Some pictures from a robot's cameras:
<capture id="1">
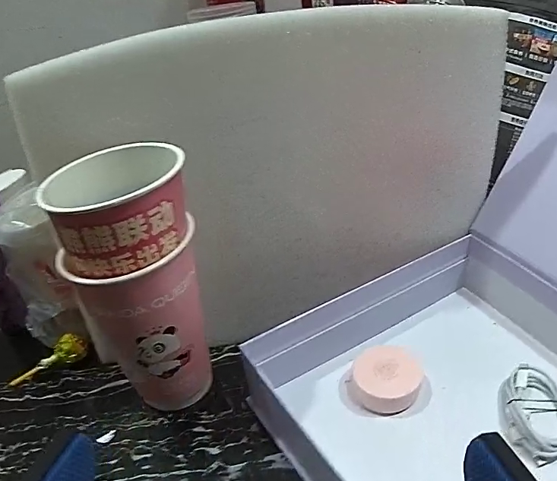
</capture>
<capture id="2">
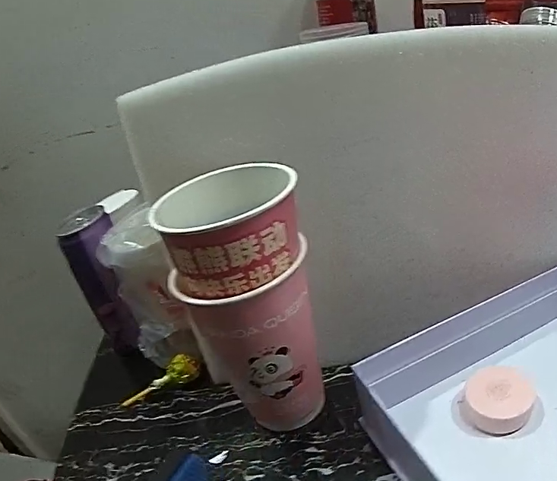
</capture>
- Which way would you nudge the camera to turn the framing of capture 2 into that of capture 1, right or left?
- Right
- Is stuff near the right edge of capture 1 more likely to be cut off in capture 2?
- Yes
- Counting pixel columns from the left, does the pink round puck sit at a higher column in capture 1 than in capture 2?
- No
